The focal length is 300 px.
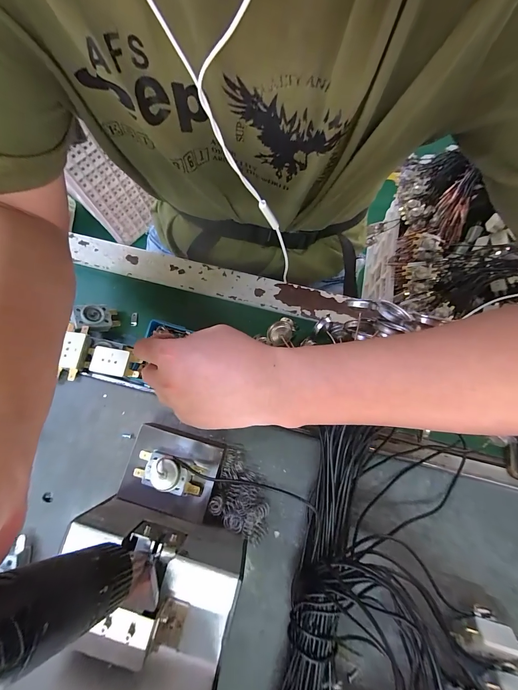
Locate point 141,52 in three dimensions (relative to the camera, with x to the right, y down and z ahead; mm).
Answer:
(-73, -183, 185)

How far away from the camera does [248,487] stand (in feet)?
0.905

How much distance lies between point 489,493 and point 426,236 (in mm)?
509

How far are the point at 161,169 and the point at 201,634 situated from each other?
0.374m

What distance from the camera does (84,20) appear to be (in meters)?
0.163

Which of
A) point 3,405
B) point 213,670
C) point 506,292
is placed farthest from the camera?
point 506,292

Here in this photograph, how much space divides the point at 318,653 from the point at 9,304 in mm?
327

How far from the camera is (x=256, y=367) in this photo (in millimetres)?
202

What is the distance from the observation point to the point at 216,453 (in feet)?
0.882

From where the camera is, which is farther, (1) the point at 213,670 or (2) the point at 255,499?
(2) the point at 255,499

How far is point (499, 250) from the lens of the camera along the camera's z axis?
0.574 metres

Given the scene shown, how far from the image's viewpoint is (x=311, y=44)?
0.165 m

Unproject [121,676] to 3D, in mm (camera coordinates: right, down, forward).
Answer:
(-80, 193, 172)

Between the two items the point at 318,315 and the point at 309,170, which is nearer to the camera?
the point at 309,170

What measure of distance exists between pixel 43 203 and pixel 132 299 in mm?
142

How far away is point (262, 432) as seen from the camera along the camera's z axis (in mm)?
296

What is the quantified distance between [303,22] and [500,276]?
24.65 inches

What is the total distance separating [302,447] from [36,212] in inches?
12.06

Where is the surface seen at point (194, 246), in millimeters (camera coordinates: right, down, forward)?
(-84, -130, 387)

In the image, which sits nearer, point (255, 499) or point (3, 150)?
point (3, 150)

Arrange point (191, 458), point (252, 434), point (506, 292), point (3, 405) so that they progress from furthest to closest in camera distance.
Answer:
point (506, 292) > point (252, 434) > point (191, 458) > point (3, 405)

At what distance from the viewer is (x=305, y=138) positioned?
210 mm

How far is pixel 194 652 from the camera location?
7.49 inches
